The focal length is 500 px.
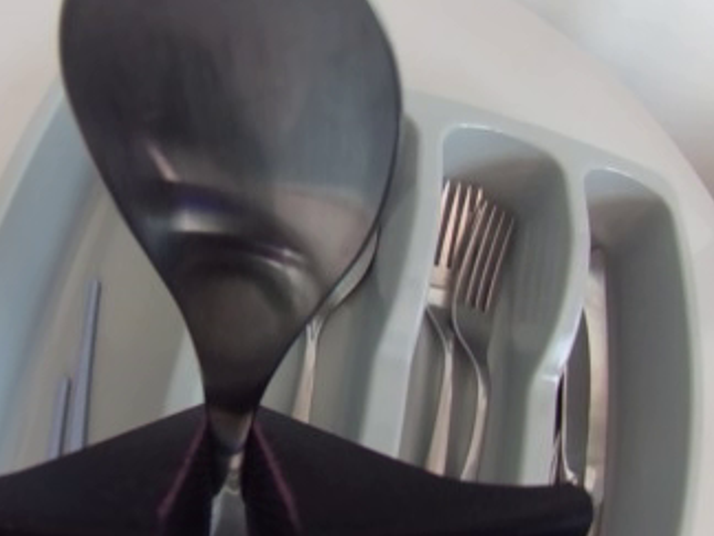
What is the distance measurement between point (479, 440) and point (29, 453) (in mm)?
182

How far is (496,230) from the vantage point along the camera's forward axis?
0.737ft

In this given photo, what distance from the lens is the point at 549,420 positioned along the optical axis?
0.603ft

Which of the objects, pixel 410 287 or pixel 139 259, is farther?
pixel 139 259

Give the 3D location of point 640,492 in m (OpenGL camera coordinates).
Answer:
(0.127, -0.090, -0.173)

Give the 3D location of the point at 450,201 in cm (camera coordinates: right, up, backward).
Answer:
(4.2, 2.9, -22.0)

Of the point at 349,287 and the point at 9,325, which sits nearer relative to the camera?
the point at 9,325

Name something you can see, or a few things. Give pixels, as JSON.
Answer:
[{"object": "spoon", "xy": [230, 155]}]

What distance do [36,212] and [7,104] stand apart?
124mm

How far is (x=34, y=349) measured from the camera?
0.170 meters

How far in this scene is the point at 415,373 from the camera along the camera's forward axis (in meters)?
0.201

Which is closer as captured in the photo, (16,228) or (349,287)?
(16,228)

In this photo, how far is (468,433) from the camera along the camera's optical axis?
0.196m

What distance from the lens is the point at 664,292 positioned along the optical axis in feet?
0.651

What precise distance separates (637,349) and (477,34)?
9.21 inches

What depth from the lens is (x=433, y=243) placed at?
17.5cm

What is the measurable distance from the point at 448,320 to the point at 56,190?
17.2 centimetres

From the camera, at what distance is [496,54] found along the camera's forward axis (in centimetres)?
31.7
